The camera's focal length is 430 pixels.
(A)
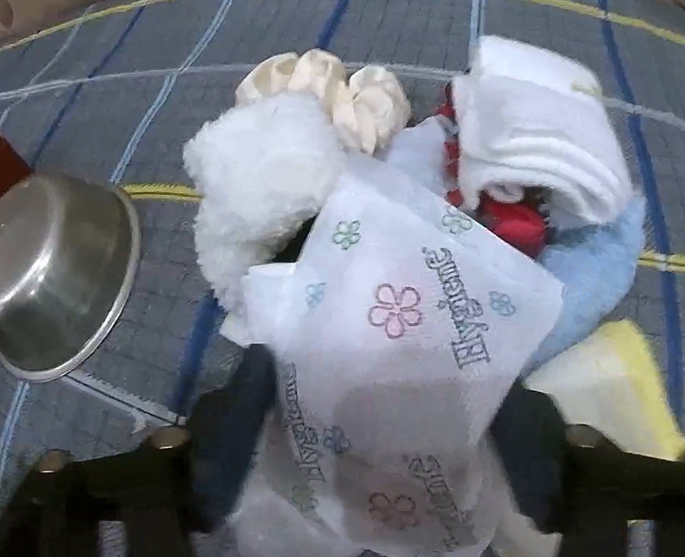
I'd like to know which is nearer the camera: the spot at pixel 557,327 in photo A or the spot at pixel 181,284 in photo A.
spot at pixel 557,327 in photo A
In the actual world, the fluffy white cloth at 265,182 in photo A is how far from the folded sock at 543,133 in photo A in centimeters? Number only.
8.5
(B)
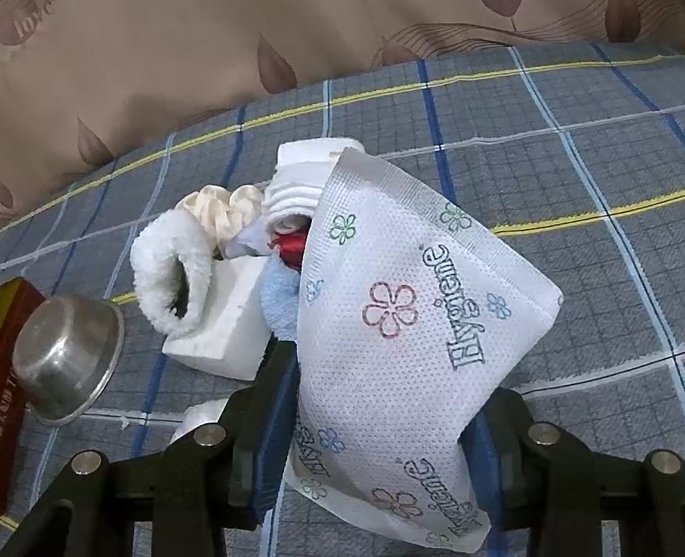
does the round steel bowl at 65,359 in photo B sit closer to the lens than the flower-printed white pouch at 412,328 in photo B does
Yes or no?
No
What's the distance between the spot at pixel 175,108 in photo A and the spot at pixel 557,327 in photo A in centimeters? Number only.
25.6
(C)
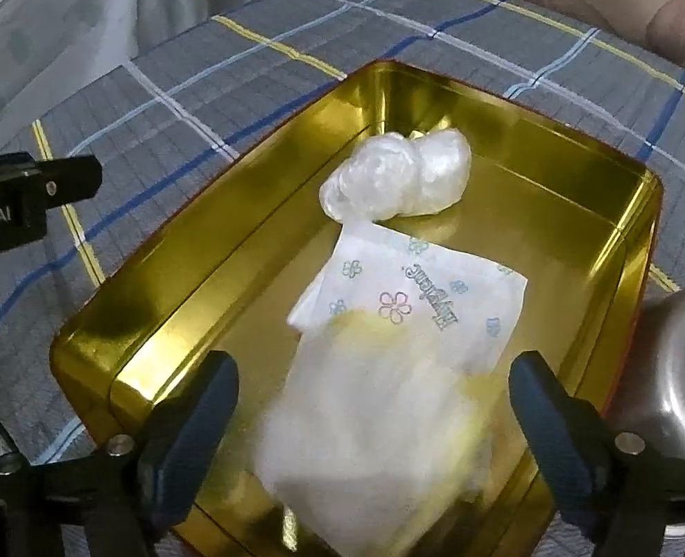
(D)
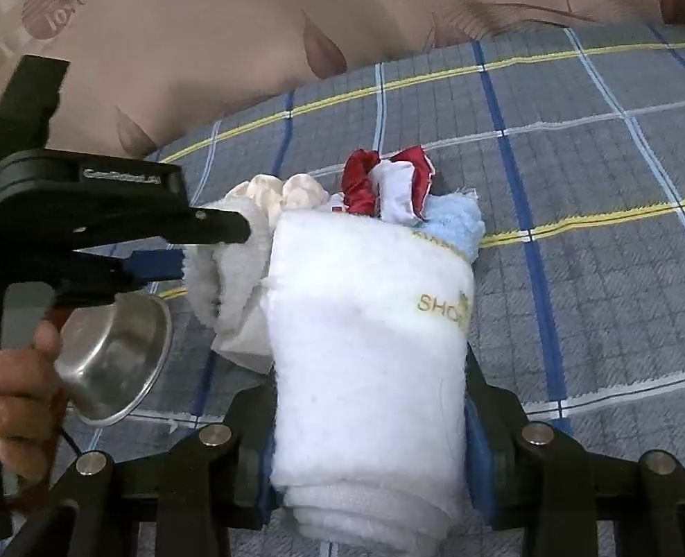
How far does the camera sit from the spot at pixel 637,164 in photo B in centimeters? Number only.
25.4
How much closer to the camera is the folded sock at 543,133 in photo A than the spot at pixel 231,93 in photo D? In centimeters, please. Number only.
35.6
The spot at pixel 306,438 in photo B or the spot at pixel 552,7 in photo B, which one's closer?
spot at pixel 306,438 in photo B
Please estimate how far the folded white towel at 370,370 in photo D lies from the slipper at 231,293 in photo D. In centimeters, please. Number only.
15.0
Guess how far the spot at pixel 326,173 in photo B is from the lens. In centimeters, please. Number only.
23.8
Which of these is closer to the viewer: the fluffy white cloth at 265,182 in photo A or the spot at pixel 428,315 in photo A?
spot at pixel 428,315 in photo A
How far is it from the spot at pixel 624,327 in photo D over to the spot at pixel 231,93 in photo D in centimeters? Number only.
47.1
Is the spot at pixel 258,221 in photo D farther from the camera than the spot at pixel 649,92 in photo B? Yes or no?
No
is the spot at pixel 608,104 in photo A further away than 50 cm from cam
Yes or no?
No
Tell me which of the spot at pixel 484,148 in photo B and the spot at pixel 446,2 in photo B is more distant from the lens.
spot at pixel 446,2 in photo B
